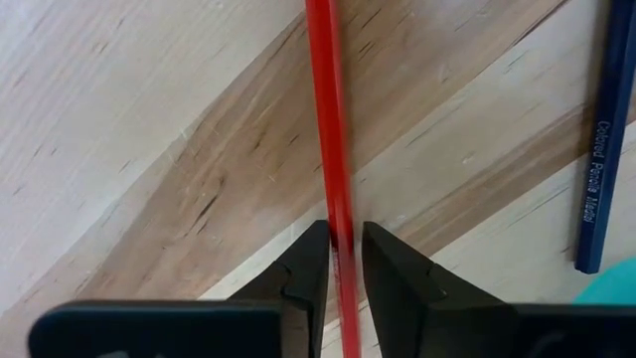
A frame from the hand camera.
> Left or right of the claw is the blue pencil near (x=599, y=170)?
Going by the photo, right.
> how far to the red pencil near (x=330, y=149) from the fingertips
Roughly 34 mm.
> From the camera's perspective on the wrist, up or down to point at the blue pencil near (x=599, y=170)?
Needs to go up.
